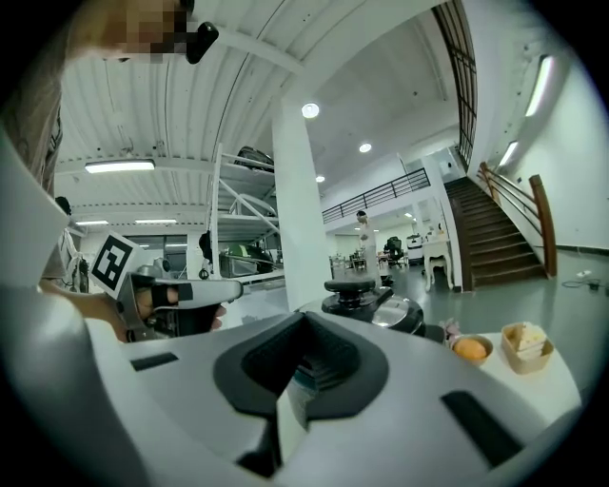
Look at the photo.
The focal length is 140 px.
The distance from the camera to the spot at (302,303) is 0.85 meters.
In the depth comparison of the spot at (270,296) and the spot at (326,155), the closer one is the spot at (270,296).
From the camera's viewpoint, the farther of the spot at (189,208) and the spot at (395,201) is the spot at (395,201).
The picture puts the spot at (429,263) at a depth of 1.85 meters.
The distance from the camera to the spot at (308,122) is 4.03 meters.
